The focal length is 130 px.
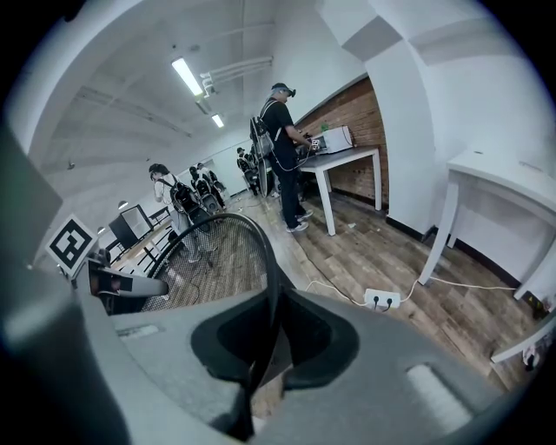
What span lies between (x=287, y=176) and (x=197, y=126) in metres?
5.302

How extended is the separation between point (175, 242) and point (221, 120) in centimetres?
527.0

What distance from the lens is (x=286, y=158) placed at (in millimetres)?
1270

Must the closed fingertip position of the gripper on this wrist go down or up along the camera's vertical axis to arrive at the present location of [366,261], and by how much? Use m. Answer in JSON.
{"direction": "down", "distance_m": 0.255}

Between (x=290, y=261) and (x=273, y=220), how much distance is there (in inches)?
42.29

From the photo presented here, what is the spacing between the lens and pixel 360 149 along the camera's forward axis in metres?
1.147

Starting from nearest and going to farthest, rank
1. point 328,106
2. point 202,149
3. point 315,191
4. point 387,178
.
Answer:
point 387,178 → point 328,106 → point 315,191 → point 202,149

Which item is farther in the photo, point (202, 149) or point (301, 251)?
point (202, 149)

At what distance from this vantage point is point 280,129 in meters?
1.142

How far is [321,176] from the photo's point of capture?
3.462 ft

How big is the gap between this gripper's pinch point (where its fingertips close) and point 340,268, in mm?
1050

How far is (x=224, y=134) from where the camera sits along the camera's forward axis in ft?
14.413

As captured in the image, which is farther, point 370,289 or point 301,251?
point 301,251

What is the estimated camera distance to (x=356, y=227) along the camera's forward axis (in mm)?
1298

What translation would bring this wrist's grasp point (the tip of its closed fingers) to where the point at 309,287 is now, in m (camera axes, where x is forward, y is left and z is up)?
(0.829, -0.243, -0.441)

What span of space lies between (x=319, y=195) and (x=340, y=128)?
1335 millimetres

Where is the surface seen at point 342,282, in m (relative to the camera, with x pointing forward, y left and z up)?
(0.859, -0.468, -0.440)

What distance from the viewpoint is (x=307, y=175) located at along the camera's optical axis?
8.271ft

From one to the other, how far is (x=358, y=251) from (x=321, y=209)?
1.016m

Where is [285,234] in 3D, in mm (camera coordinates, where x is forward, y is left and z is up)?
(1703, -83, -146)

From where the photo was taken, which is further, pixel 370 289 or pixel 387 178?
pixel 387 178

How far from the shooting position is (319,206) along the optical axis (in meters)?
2.029

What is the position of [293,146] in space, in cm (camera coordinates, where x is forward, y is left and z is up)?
(126.1, -14.9, 81.0)

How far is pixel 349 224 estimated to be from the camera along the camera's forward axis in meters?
1.379

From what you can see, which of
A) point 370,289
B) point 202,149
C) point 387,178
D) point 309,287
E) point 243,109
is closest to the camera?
point 370,289

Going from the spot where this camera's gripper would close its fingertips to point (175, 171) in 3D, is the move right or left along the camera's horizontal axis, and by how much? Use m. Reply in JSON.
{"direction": "left", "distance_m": 4.347}

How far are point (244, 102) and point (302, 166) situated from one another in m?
4.308
